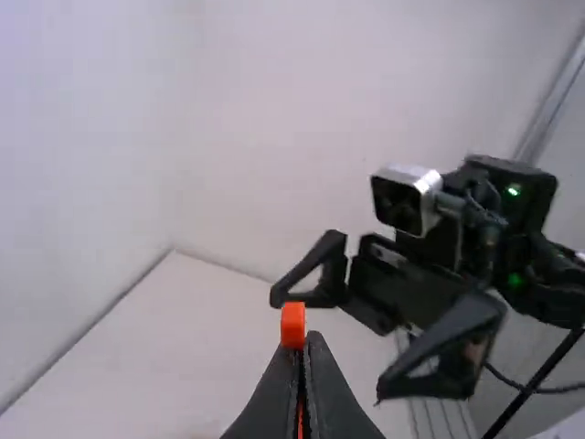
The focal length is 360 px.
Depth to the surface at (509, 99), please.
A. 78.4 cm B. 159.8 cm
A. 78.4 cm
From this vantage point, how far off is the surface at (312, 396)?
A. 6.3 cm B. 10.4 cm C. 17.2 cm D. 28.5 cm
A. 6.3 cm
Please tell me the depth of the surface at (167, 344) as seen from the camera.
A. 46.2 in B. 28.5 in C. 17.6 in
B. 28.5 in
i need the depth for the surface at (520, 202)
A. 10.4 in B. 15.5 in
A. 10.4 in
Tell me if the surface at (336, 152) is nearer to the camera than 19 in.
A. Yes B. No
B. No
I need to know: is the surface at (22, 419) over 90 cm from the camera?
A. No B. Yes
A. No
